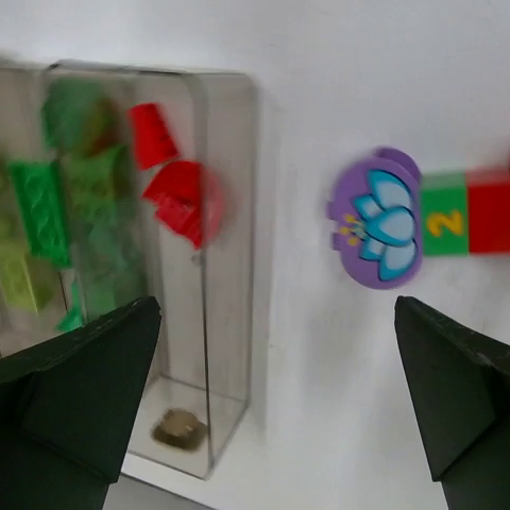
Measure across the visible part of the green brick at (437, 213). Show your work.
True size ≈ 1.9 cm
Endpoints: (421, 214), (466, 213)
Size in pixels = sqrt((466 - 421)^2 + (214 - 213)^2) = 45 px
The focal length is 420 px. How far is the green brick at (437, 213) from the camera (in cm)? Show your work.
Distance from the camera = focal length * true size / size in pixels = 420 * 1.9 / 45 = 17.7 cm
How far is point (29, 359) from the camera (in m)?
0.091
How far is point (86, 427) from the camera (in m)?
0.099
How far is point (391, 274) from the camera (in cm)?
19.9
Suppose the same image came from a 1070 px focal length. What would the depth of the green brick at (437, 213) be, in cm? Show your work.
Distance from the camera = focal length * true size / size in pixels = 1070 * 1.9 / 45 = 45.2 cm
